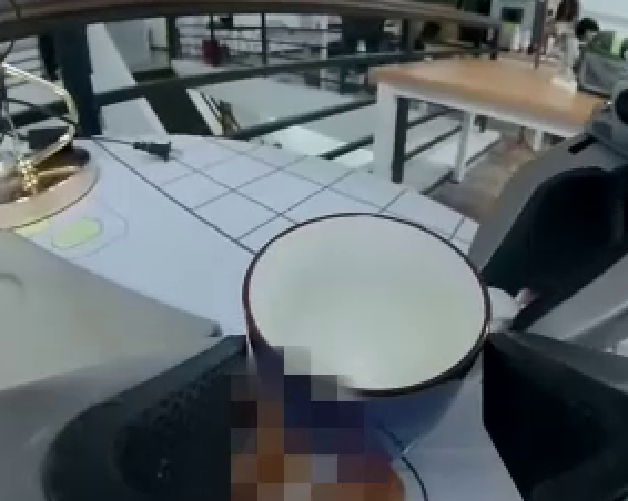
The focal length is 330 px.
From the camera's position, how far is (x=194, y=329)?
14.4 cm

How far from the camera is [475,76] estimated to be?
0.895m

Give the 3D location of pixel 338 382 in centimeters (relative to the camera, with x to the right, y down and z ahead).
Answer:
(0.5, 3.0, 7.7)

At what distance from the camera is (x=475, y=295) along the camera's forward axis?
84mm

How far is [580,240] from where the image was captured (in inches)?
5.56

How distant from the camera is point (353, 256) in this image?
97 millimetres

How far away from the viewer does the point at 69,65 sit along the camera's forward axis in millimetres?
535

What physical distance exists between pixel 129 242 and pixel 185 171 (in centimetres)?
12.7

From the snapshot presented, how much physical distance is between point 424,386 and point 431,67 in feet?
3.950

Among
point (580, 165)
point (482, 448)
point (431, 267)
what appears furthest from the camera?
point (482, 448)

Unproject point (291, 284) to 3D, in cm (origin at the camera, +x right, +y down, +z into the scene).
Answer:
(-0.6, 0.9, 9.3)

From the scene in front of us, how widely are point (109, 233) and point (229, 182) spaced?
0.412ft

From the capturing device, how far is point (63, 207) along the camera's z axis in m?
0.299

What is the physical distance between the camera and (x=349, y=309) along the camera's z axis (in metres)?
0.089

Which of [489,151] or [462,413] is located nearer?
[462,413]

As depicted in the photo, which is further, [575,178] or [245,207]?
[245,207]

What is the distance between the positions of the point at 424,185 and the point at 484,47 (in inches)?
51.55

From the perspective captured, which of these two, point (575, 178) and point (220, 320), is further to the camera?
point (220, 320)

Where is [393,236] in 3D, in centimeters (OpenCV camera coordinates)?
(2.3, -0.4, 9.8)

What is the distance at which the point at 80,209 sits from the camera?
0.988ft

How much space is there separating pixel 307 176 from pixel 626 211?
0.951 feet

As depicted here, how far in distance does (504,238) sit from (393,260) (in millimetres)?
72

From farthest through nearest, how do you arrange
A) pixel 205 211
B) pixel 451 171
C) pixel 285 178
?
pixel 451 171 → pixel 285 178 → pixel 205 211
